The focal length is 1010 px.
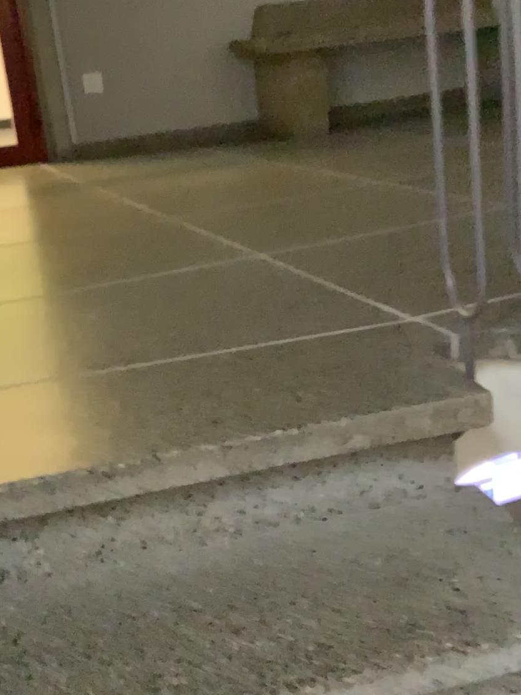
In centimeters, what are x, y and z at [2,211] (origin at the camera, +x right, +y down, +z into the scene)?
(-86, -45, 336)

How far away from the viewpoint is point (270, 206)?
288cm

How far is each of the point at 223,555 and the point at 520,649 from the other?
15.7 inches

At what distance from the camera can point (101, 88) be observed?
185 inches

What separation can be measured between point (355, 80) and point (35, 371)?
3.46 metres

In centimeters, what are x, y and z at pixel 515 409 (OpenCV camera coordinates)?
(42, 10, 166)

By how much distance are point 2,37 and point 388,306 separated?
3375mm

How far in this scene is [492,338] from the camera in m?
1.64

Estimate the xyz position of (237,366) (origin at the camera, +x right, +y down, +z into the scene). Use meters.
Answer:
(-0.03, 0.03, 1.55)

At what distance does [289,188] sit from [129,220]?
565 mm

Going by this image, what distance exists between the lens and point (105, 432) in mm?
1361

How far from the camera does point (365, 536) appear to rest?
134 centimetres

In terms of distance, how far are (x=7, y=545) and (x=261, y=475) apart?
342 millimetres

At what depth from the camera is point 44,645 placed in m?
1.17

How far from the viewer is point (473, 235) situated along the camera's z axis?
1589mm

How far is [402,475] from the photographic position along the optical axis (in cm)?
141

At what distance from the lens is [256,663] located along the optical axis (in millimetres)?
1112
